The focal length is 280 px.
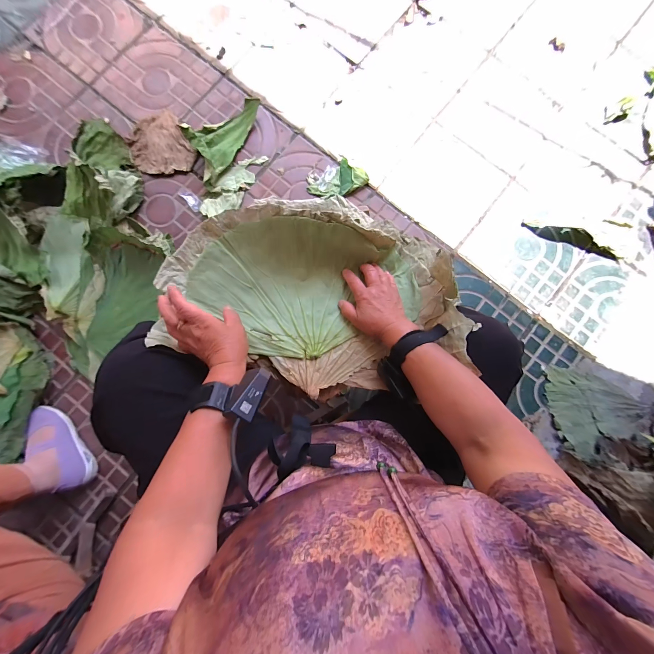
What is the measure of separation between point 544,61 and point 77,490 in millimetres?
2016

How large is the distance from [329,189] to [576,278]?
0.765 metres

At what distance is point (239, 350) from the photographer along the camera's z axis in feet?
1.273

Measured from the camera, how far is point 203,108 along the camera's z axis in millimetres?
930

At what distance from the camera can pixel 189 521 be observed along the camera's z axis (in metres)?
0.250

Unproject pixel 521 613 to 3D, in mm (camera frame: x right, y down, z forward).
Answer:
(115, 169, 163)

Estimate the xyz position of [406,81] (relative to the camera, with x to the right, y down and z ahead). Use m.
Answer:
(0.263, -0.816, 0.919)

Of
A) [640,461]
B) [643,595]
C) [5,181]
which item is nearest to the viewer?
[643,595]

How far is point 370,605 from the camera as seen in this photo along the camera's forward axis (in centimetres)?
16.9

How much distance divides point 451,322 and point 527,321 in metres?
0.555

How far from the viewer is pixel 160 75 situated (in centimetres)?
96.0

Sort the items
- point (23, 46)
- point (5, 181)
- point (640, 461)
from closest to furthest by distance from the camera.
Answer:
point (640, 461), point (5, 181), point (23, 46)

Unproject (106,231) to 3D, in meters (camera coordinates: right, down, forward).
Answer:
(-0.580, -0.251, 0.726)

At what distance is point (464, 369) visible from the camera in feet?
1.175

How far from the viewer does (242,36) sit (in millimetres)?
963

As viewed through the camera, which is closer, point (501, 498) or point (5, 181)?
point (501, 498)

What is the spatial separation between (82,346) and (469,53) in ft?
5.164

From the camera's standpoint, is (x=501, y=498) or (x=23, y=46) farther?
(x=23, y=46)

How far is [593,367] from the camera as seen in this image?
29.71 inches

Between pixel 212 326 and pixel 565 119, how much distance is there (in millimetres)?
1236

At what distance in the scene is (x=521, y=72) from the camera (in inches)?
35.99

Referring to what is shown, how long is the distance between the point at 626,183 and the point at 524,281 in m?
0.434

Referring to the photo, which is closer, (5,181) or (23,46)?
(5,181)
